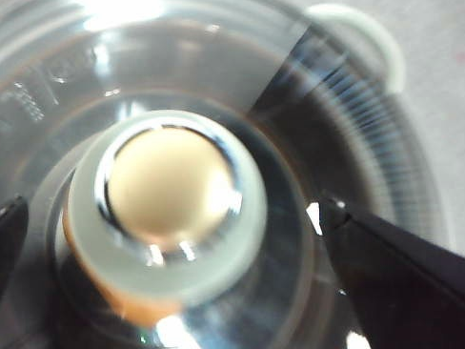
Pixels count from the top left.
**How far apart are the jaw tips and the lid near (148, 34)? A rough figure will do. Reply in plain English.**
12 centimeters.

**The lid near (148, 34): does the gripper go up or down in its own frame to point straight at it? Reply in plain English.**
Move up.

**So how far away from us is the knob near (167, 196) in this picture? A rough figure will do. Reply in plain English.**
That's 14 centimeters.

